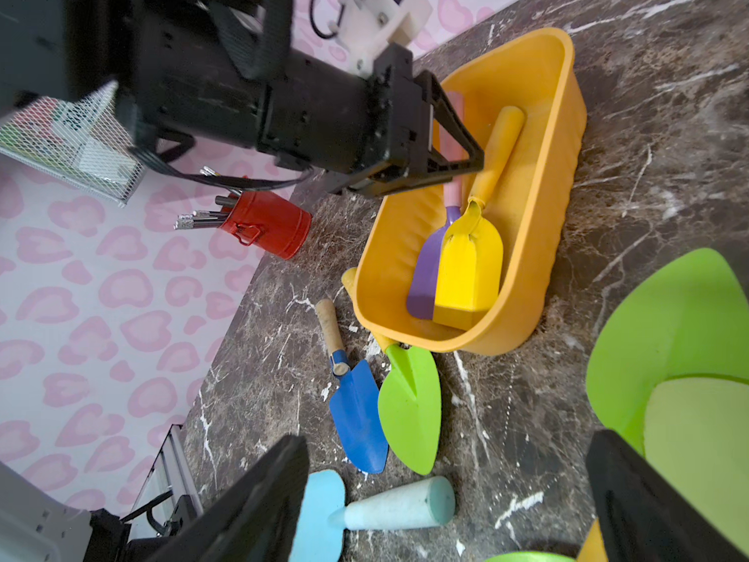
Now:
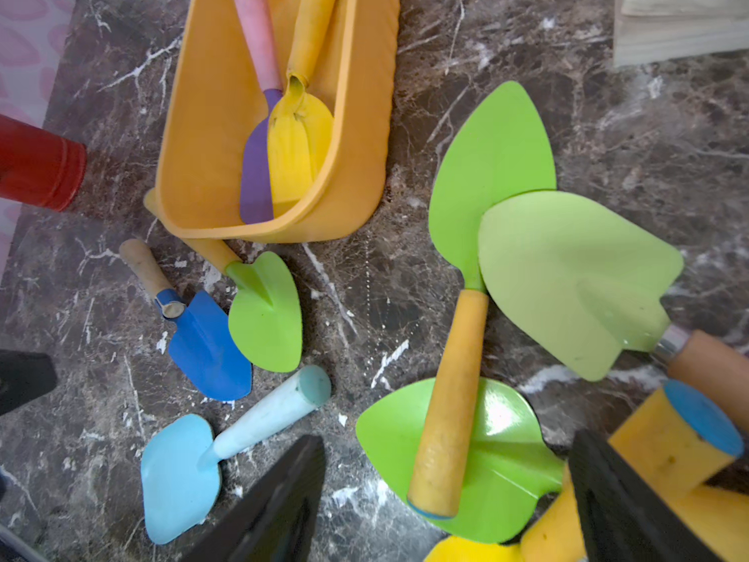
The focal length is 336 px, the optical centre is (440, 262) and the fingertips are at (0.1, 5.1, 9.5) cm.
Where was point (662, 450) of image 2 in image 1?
out of view
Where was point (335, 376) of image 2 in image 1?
[460, 495]
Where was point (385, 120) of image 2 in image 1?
[552, 252]
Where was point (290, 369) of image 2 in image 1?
[422, 471]
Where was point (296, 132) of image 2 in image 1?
[468, 250]
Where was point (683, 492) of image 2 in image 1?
out of view
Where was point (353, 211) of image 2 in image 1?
[509, 338]
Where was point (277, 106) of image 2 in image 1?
[455, 223]
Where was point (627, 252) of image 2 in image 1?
out of view
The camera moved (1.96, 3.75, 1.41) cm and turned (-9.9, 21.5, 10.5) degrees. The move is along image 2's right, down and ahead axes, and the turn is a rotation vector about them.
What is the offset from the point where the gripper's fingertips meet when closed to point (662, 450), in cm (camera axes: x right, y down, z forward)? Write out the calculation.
Same point in image 1: out of view, so can't triangulate
Depth ≈ 10.7 cm
Right of the camera ≈ 7.1 cm
Down from the camera ≈ 5.6 cm
Offset = (right, down, depth) - fingertips = (7.1, 5.6, 10.7) - (0.1, 5.1, 9.5) = (7.0, 0.5, 1.2) cm
Is that point where the fingertips would close? no
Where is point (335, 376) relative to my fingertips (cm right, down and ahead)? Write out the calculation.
Same point in image 1: (460, 495)
Lens distortion: small, but non-square pixels can throw off triangulation
Depth ≈ 23.1 cm
Right of the camera ≈ -7.2 cm
Down from the camera ≈ 7.3 cm
Offset = (right, down, depth) - fingertips = (-7.2, 7.3, 23.1) - (0.1, 5.1, 9.5) = (-7.3, 2.2, 13.6) cm
Is that point where the fingertips would close? no
